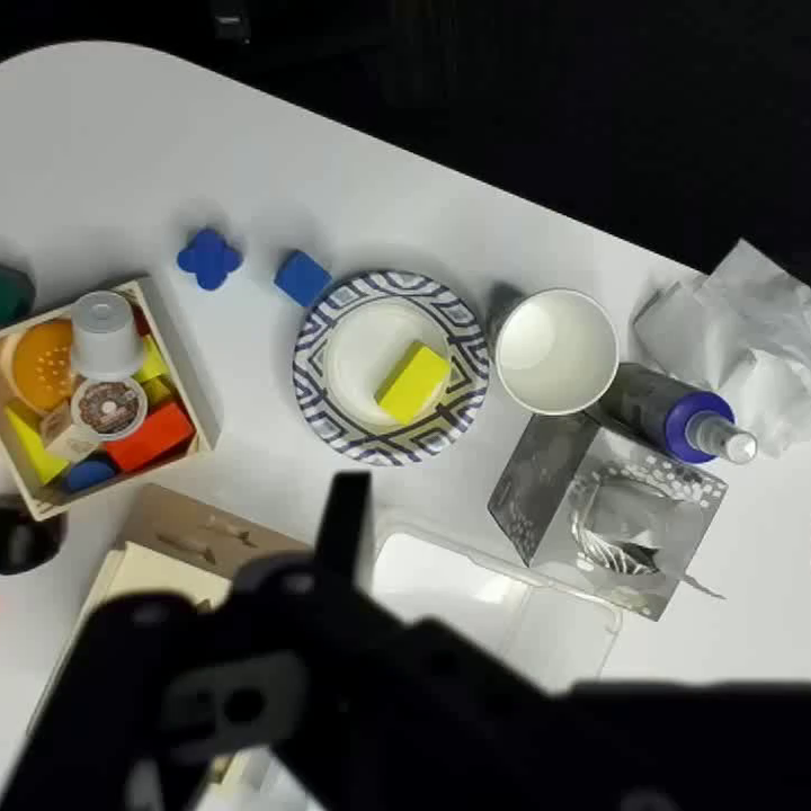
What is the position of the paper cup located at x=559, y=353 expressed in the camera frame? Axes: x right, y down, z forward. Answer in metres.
0.088, -0.040, 0.599
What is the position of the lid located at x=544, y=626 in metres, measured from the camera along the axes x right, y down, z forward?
0.094, 0.192, 0.725
